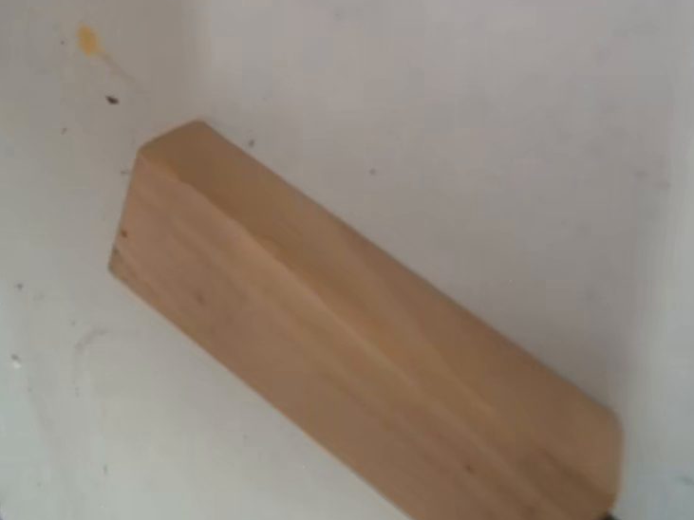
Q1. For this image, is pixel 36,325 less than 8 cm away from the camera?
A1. No.

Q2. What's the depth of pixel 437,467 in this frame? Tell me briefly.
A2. Roughly 9.2 cm.

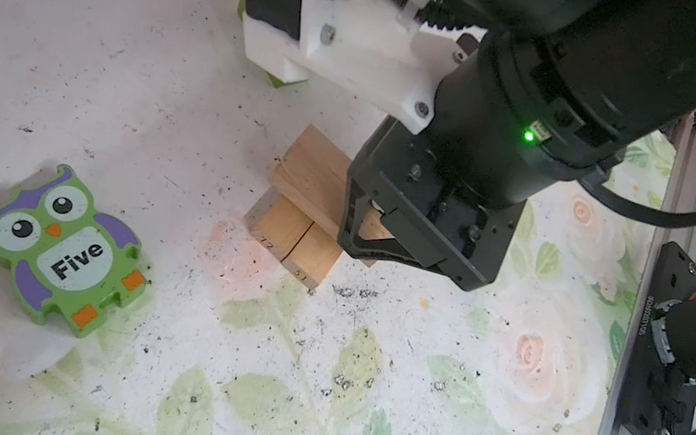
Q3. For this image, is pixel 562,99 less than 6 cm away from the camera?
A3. No.

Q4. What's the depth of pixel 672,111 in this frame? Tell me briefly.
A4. Roughly 13.3 cm.

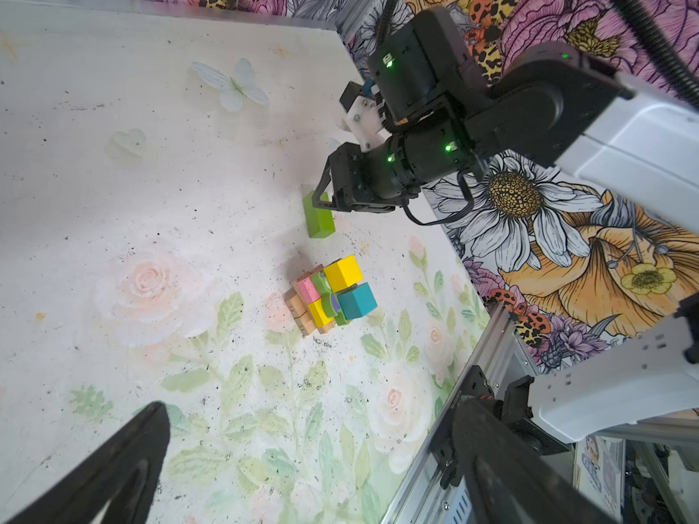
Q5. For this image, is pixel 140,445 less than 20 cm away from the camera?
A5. Yes.

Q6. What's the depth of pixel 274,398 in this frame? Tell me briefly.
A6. Roughly 34.3 cm.

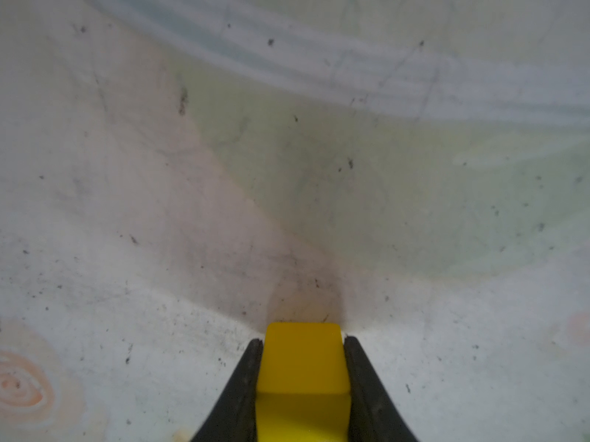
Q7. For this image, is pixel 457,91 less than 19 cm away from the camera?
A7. Yes.

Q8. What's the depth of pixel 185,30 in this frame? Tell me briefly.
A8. Roughly 7.7 cm.

